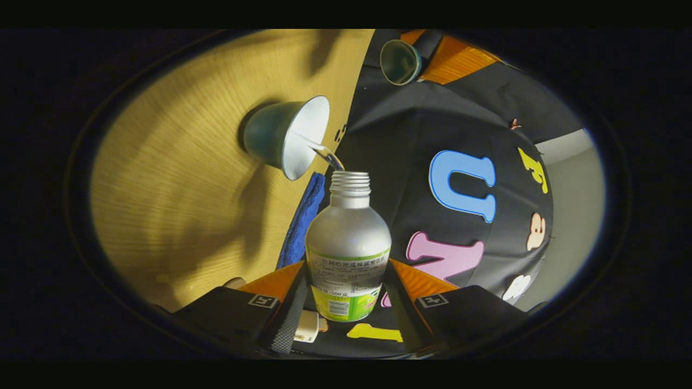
### please estimate depth for the spot at pixel (427, 132)
Approximately 391 millimeters

### how far away is the spot at pixel (376, 201) from the camera in this shot
Approximately 529 millimeters

### Who is nearer to the camera, the spot at pixel (368, 306) or the spot at pixel (441, 184)?
The spot at pixel (368, 306)

### What's the distance from my viewpoint to the spot at pixel (370, 280)?
Approximately 110 millimeters

### Does the spot at pixel (408, 133) appear closer to the camera than the spot at pixel (397, 294) in this picture?
No

